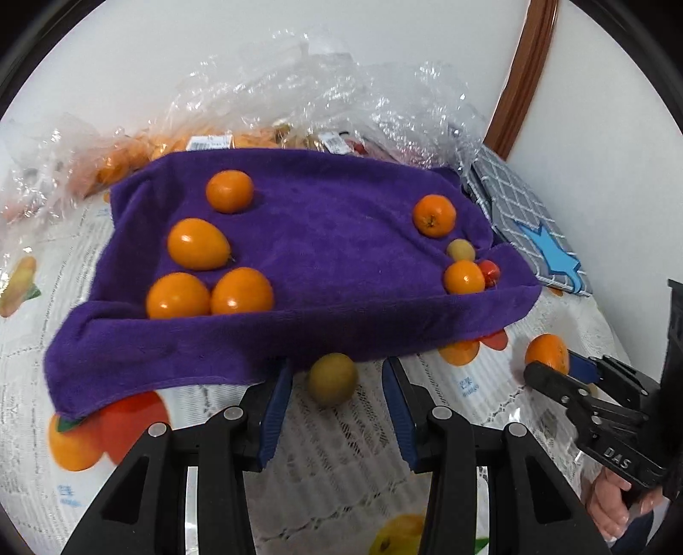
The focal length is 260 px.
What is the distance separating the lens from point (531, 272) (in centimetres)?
20.2

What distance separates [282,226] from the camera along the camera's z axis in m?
0.201

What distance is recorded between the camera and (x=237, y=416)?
7.2 cm

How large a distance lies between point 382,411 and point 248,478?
7.6 cm

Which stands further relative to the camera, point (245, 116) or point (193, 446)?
point (245, 116)

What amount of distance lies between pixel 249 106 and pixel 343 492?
0.397 meters

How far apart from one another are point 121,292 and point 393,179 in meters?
0.290

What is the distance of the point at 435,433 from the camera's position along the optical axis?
6.7cm

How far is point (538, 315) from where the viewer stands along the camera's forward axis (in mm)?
220

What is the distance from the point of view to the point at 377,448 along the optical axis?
0.114 metres

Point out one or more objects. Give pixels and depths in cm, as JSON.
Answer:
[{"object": "desk", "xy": [342, 461], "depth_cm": 10.6}, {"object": "purple towel", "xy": [333, 239], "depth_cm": 20.4}, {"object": "small green fruit", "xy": [332, 378], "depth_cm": 11.3}]

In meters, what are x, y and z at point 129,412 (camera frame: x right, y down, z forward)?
(-0.102, 0.057, 0.089)

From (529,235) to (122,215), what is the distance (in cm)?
47.4

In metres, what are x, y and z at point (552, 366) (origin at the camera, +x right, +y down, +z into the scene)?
(0.148, 0.048, 0.131)

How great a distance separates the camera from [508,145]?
493 millimetres

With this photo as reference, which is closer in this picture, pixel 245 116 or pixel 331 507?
pixel 331 507

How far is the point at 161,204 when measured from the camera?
0.555 ft

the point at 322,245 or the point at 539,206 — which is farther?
the point at 539,206
